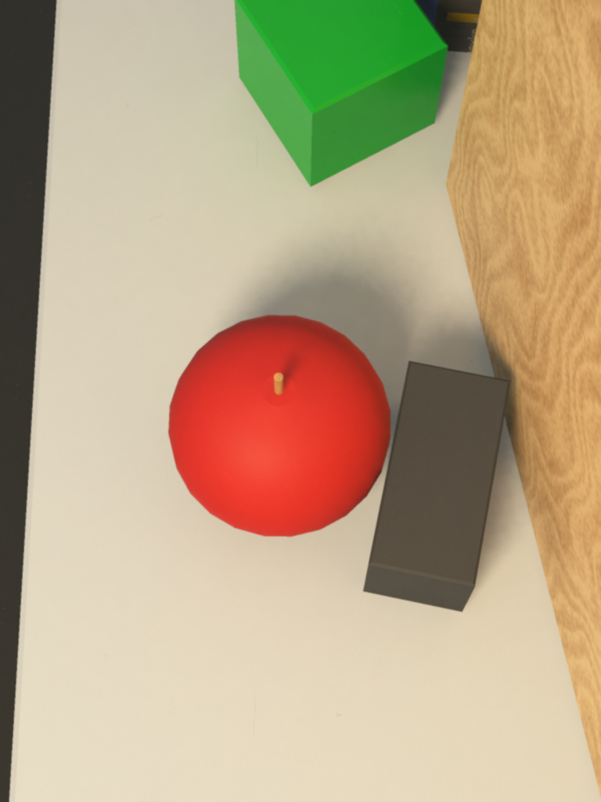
the cube at [340, 75] depth from viewpoint:
18 inches
the box at [437, 487] distance from lens:
17 inches
farther from lens, pixel [449, 107] or pixel [535, 160]:
pixel [449, 107]
